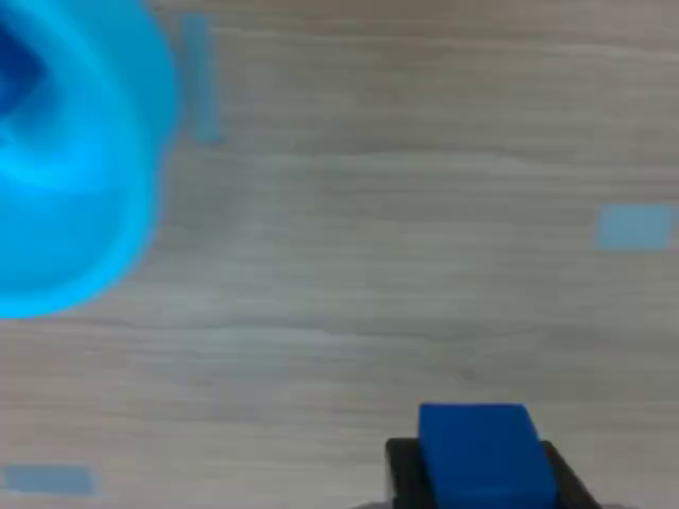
Compute the depth of point (127, 400) in camera coordinates. Give it in centimeters.
The camera's distance to point (127, 400) comes out to 30 centimetres.

Quick check: how far is point (127, 400) from point (317, 452) in centimeters?
Between point (127, 400) and point (317, 452), the distance is 9 centimetres.

If you measured from the camera, would point (574, 376) or point (345, 118) be closer?
From the camera's viewpoint, the closer of point (574, 376) and point (345, 118) is point (345, 118).

Can you tell if point (317, 452) is closer to the camera than point (640, 327)? (yes/no)
no

How far is point (591, 383) from me, looking through this camera in centimeters?
In this image, the depth of point (591, 383) is roughly 28 centimetres.

Camera distance of point (613, 18) in centimeters?
From where the picture was taken, point (613, 18) is about 21 centimetres away.

